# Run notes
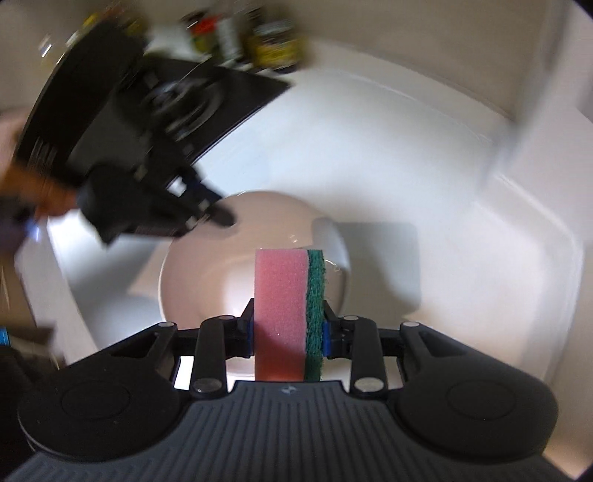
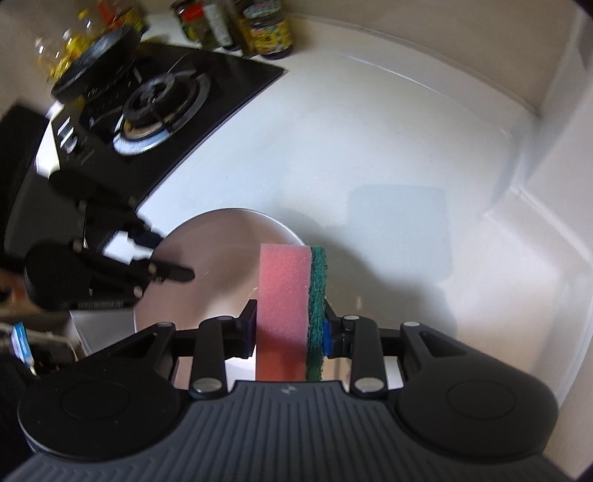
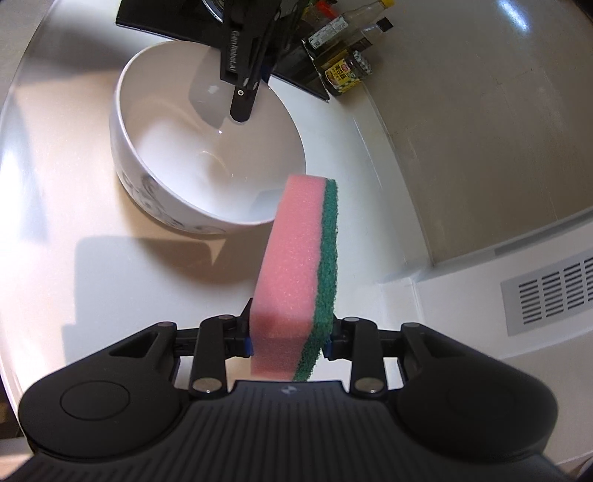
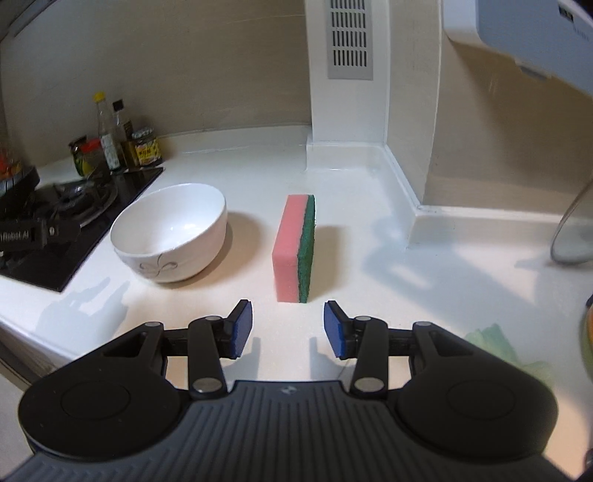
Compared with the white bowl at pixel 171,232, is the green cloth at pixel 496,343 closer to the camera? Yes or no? yes
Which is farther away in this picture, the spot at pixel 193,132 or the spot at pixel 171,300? spot at pixel 193,132
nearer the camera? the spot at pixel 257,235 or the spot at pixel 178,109 spot at pixel 257,235
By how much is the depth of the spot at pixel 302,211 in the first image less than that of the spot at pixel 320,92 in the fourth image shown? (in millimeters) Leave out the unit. 189
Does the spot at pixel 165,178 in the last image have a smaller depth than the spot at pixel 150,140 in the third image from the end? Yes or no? no
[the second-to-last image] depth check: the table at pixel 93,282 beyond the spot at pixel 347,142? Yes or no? no
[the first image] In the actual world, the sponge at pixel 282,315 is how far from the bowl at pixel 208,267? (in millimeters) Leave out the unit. 175
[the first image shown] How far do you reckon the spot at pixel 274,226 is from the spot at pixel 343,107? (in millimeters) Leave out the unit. 258
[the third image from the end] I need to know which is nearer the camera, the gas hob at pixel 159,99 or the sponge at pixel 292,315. sponge
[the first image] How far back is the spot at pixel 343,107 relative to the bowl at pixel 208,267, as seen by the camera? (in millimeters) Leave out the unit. 136
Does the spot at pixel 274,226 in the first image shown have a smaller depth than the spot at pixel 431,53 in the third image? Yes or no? yes
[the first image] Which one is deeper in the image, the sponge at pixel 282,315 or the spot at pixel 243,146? spot at pixel 243,146
